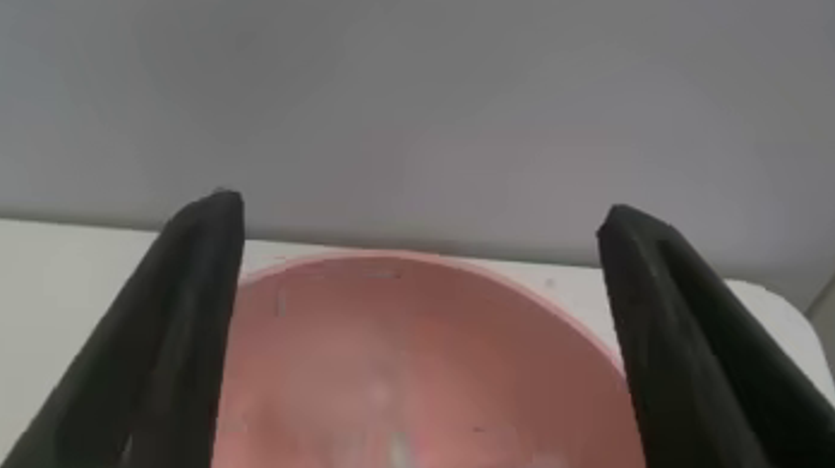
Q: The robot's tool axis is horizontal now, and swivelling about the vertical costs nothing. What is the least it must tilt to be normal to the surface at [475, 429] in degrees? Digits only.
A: 57
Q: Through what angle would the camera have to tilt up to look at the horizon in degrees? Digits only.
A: 48
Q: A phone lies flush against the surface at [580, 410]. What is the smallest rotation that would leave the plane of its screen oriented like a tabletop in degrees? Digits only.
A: 65
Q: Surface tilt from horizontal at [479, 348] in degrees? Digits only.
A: 61
